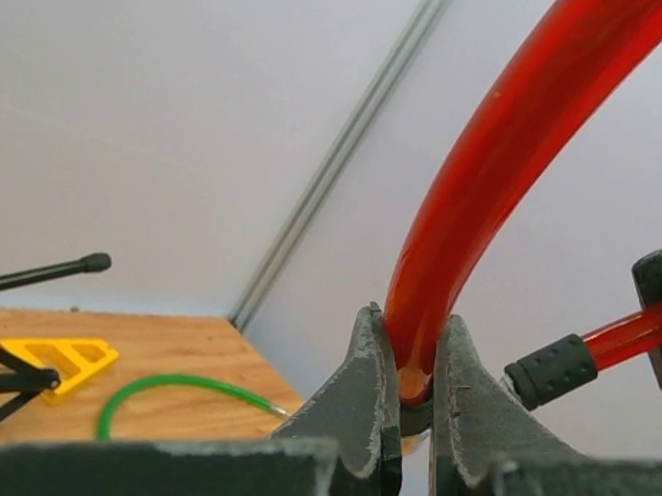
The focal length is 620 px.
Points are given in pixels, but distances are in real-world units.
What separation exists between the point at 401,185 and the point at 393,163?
0.040m

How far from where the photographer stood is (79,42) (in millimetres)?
710

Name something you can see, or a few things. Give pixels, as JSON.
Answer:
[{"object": "red cable", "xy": [481, 162]}]

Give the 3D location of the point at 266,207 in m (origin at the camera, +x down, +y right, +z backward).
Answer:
(-0.065, -0.101, -1.044)

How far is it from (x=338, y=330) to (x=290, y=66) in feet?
1.397

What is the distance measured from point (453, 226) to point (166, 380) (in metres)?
0.797

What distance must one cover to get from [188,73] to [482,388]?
0.782m

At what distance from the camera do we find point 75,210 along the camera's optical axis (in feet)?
2.697

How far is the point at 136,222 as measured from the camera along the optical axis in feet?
2.925

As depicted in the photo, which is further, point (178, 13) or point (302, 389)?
point (302, 389)

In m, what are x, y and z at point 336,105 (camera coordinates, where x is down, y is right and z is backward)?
(-0.231, 0.012, -1.013)

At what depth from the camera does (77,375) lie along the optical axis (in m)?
0.736

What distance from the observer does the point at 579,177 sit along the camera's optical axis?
2.743 ft

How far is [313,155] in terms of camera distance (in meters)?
1.044

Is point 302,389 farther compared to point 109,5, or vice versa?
point 302,389

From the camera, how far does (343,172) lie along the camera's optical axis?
107.7 cm

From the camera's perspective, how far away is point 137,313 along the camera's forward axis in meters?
0.966
